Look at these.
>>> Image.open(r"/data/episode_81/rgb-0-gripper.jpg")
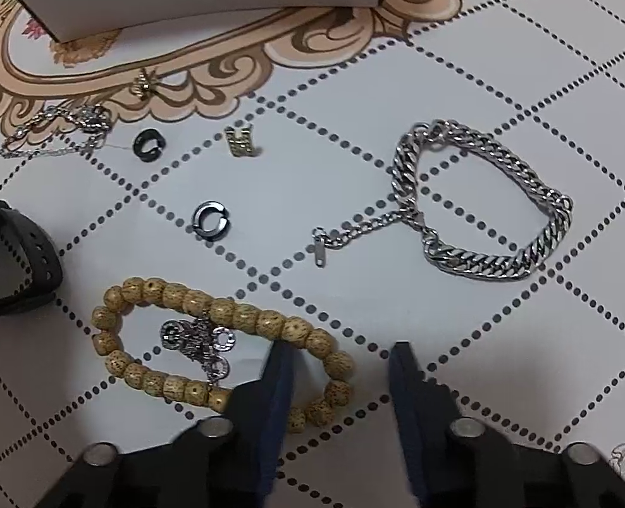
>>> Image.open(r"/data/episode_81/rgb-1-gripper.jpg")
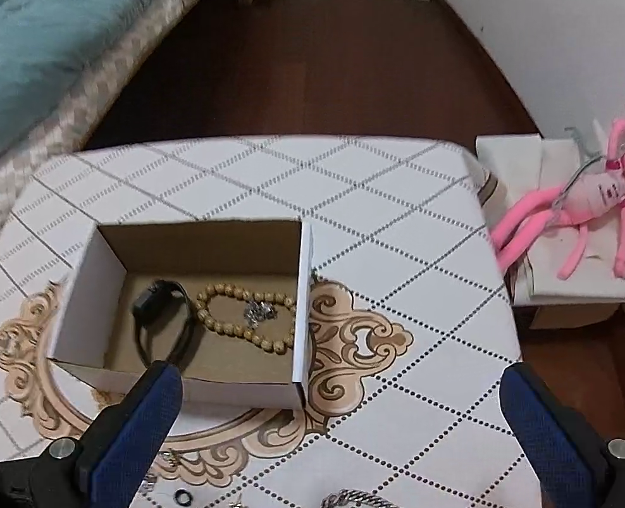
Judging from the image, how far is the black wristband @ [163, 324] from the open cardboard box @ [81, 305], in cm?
7.2 cm
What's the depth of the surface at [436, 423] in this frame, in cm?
25.3 cm
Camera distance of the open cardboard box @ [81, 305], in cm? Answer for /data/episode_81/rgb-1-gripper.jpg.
25.8 cm
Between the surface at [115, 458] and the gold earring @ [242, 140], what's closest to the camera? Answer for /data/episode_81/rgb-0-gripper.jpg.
the surface at [115, 458]
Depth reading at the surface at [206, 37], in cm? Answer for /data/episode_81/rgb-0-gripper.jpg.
15.0 cm
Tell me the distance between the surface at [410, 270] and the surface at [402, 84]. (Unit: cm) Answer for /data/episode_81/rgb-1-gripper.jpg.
116.6 cm
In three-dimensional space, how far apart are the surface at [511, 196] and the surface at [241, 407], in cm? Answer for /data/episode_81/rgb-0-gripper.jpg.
11.6 cm
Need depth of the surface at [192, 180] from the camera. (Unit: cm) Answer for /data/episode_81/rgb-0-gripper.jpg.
13.9 cm
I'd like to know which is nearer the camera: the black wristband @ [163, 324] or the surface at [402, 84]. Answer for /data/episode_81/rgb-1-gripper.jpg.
the black wristband @ [163, 324]
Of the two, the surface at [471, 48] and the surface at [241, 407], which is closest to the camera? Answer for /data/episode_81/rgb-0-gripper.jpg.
the surface at [241, 407]
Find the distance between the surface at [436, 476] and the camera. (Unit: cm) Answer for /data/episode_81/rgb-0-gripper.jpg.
6.7 cm
